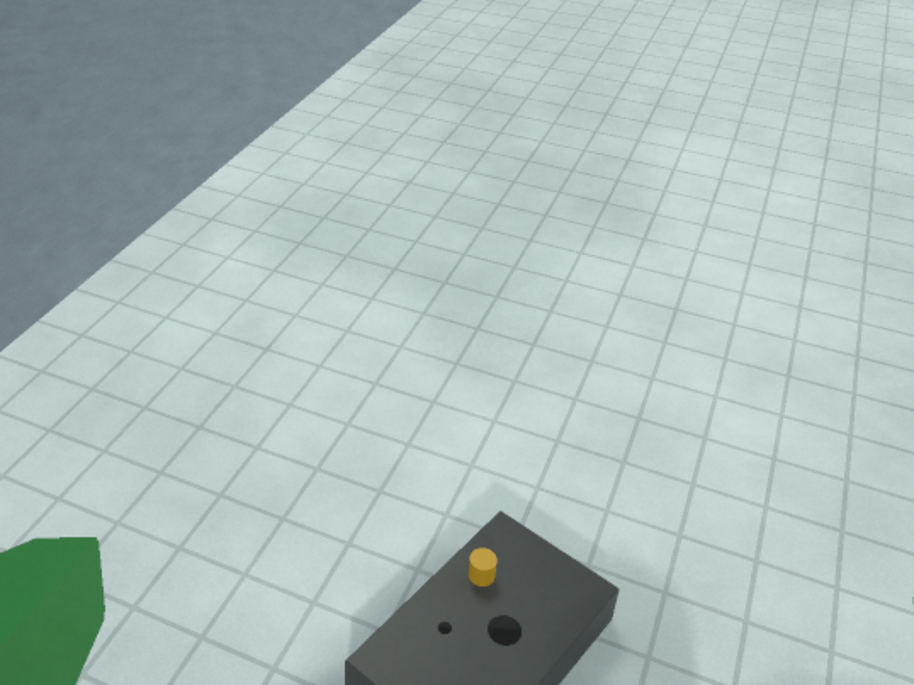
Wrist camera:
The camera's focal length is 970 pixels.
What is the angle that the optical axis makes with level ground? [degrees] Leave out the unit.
40
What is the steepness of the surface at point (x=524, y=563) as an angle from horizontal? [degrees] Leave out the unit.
0
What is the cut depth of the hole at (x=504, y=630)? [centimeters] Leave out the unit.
1
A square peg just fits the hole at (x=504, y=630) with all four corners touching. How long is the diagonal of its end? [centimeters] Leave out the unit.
1
